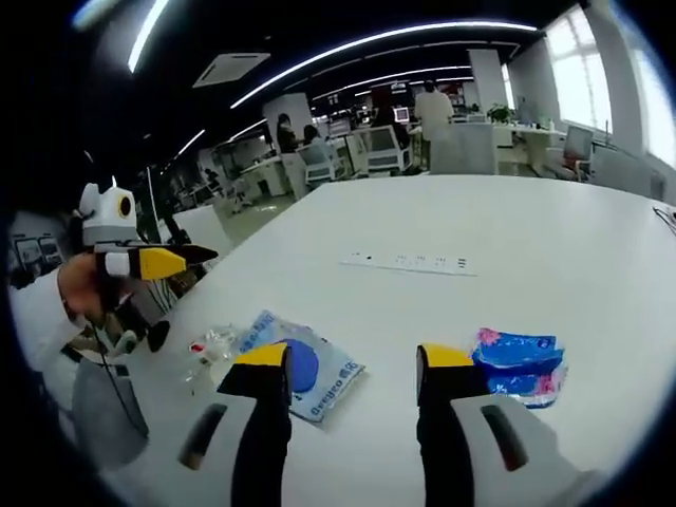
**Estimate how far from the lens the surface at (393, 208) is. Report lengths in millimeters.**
676 mm

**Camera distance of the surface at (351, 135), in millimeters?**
3461 mm

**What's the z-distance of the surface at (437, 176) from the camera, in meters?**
0.847 m

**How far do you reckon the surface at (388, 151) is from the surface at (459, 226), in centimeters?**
216.7 cm

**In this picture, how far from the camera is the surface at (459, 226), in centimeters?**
49.9 cm

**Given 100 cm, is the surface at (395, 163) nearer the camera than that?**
no

